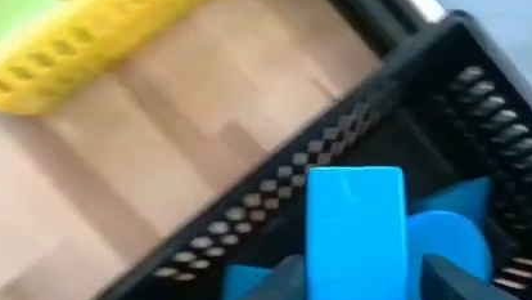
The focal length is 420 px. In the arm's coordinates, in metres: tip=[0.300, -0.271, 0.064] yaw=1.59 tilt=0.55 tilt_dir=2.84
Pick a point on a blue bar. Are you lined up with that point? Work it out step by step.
Blue bar: pixel (356, 225)
Going straight down, the gripper lands at: (366, 272)
Gap right in the picture ≈ -0.007 m
Gap up in the picture ≈ 0.010 m
Picture right, in the arm's axes = (cos(yaw), sin(yaw)) = (cos(1.59), sin(1.59)) = (-0.019, 1.000)
Picture up, in the arm's axes = (-sin(yaw), cos(yaw)) = (-1.000, -0.019)
Move = gap right × picture right + gap up × picture up = -0.007 × (-0.019, 1.000) + 0.010 × (-1.000, -0.019) = (-0.010, -0.007) m
New position = tip + move = (0.300, -0.271) + (-0.010, -0.007) = (0.290, -0.278) m
Distance to move = √((-0.010)² + (-0.007)²) = 0.012 m
Lined up (within 0.02 m)? 0.012 < 0.02, so yes
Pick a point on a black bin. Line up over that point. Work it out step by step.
Black bin: pixel (526, 135)
Going straight down, the gripper lands at: (366, 272)
Gap right in the picture ≈ 0.070 m
Gap up in the picture ≈ 0.050 m
Picture right, in the arm's axes = (cos(yaw), sin(yaw)) = (cos(1.59), sin(1.59)) = (-0.019, 1.000)
Picture up, in the arm's axes = (-sin(yaw), cos(yaw)) = (-1.000, -0.019)
Move = gap right × picture right + gap up × picture up = 0.070 × (-0.019, 1.000) + 0.050 × (-1.000, -0.019) = (-0.051, 0.069) m
New position = tip + move = (0.300, -0.271) + (-0.051, 0.069) = (0.249, -0.202) m
Distance to move = √((-0.051)² + 0.069²) = 0.086 m
Lined up before moving (within 0.02 m)? 0.086 ≥ 0.02, so no
